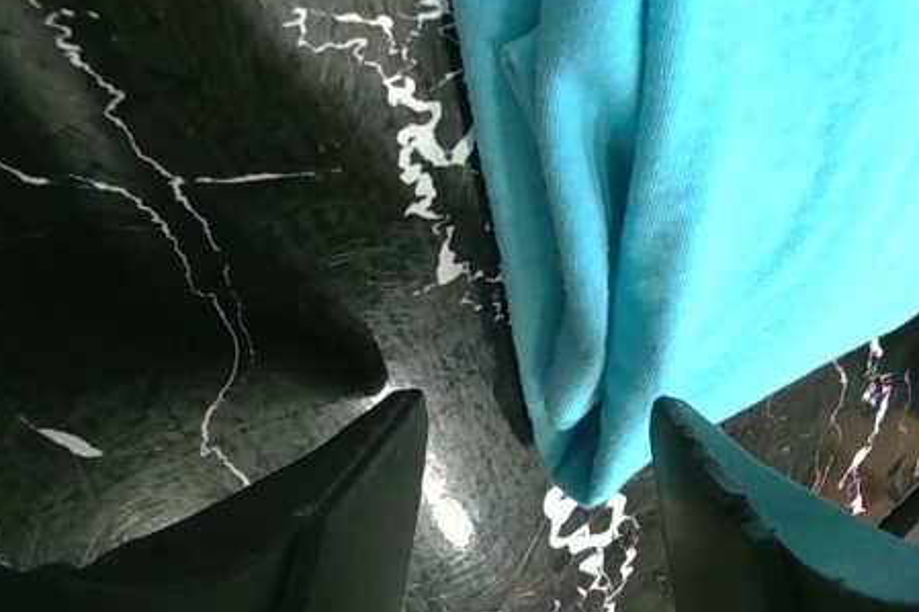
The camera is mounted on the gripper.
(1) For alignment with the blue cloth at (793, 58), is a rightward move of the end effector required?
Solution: yep
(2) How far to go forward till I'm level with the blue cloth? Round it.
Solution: around 4 cm
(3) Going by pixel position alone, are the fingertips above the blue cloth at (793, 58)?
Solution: nope
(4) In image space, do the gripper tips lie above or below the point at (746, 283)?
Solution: below
